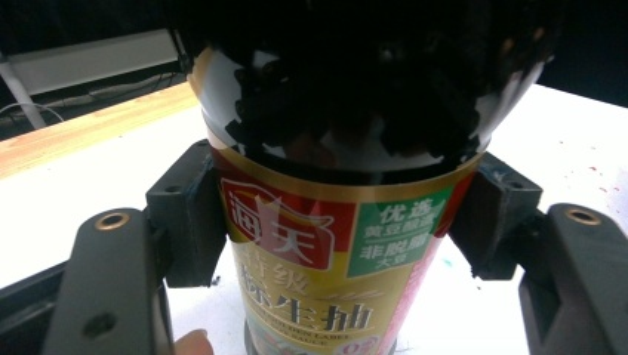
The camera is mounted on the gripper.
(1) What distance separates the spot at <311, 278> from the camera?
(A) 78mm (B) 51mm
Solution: (A)
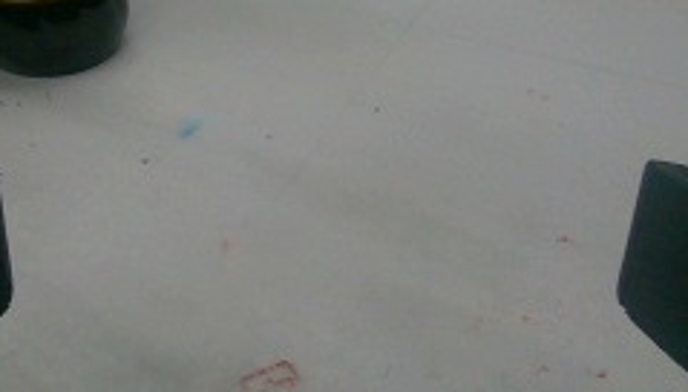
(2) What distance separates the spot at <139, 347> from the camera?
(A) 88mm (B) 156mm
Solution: (B)
